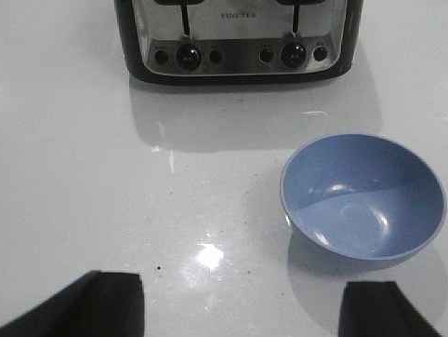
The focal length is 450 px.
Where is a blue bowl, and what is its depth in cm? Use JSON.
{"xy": [361, 195], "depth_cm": 43.1}
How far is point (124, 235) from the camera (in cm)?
41.3
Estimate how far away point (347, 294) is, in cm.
10.6
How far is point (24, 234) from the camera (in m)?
0.415
